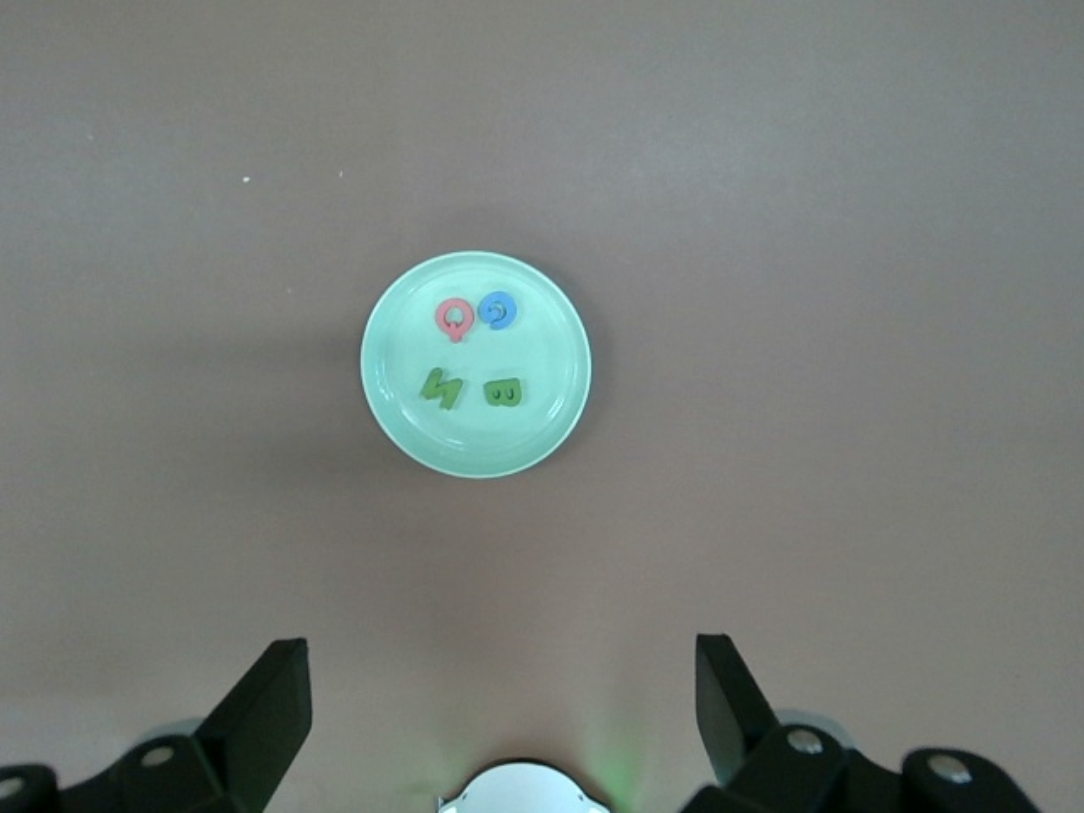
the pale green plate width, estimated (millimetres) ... 197
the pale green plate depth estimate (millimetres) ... 591
